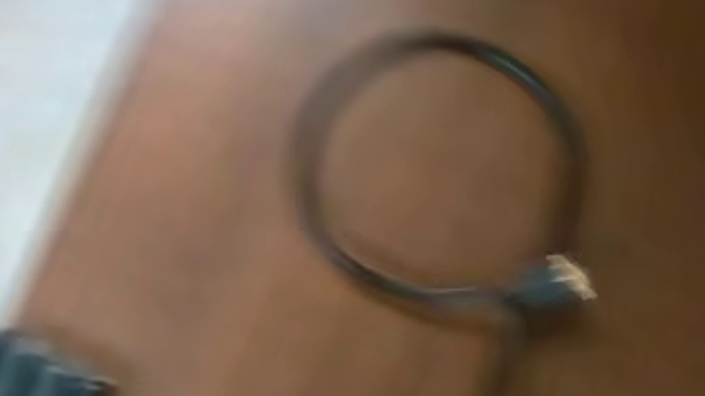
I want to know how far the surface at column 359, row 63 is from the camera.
approx. 345 mm
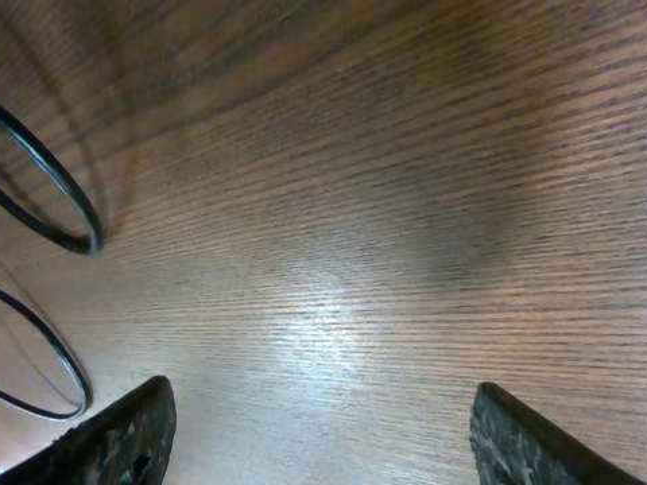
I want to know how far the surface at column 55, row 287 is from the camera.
approx. 257 mm
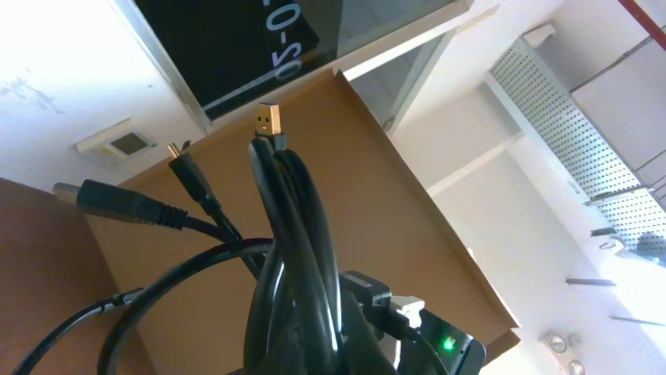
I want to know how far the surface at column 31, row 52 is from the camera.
approx. 482 mm
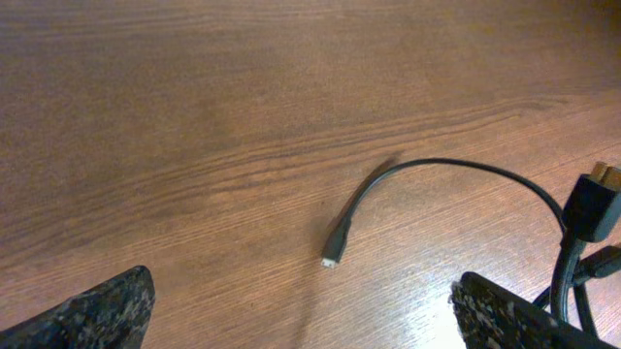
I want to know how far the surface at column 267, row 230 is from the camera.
approx. 254 mm
